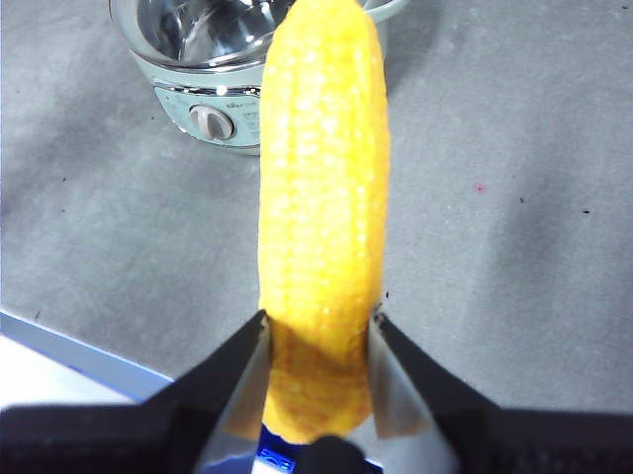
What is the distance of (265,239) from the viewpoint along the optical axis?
12.4 cm

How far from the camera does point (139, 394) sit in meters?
0.402

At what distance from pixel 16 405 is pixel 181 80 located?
13.26 inches

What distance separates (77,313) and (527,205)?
43.4cm

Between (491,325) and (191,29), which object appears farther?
(191,29)

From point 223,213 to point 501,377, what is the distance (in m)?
0.294

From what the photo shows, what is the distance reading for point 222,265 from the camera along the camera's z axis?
0.430m

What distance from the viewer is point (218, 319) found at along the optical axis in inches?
16.12

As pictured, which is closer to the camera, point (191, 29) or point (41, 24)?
point (191, 29)

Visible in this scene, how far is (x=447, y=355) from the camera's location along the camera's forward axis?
0.361 metres

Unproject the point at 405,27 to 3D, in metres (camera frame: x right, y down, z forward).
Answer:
(0.091, -0.235, 0.504)

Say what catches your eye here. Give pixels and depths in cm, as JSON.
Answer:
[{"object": "pot", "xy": [228, 110], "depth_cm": 37.4}, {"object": "yellow corn", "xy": [321, 197], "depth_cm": 11.6}]

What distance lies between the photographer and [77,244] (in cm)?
46.8

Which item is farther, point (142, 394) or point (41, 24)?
point (41, 24)

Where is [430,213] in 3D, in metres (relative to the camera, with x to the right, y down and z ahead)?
(0.098, -0.020, 0.411)

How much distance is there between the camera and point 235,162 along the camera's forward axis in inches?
18.70

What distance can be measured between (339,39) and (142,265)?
389 millimetres

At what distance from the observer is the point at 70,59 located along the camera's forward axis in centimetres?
58.7
